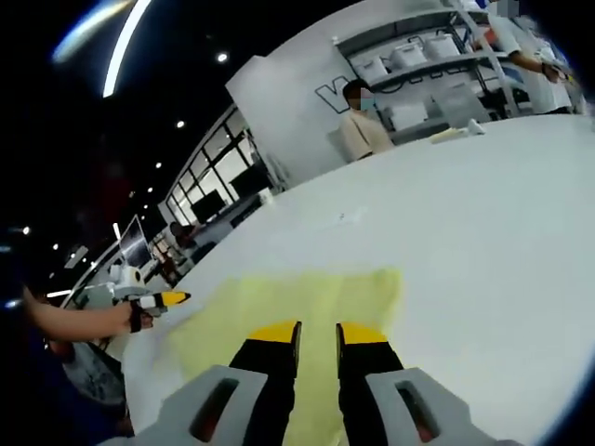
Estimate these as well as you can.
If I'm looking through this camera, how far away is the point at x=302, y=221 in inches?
20.7 inches
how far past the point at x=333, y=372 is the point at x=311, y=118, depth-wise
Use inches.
86.8 inches
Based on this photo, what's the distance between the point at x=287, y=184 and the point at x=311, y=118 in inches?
41.0 inches
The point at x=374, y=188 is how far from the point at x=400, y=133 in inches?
62.6 inches
